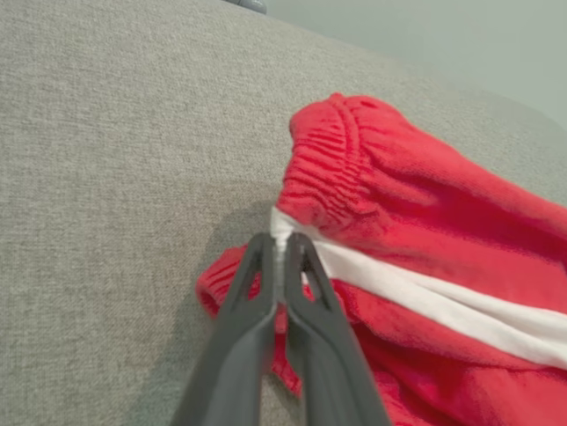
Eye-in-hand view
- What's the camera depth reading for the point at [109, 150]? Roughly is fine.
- It's roughly 17 cm from the lens.
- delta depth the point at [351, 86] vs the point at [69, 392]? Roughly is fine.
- Around 19 cm, I think.
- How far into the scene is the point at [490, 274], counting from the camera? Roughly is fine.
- About 13 cm.
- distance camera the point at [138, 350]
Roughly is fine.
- It's about 13 cm away.
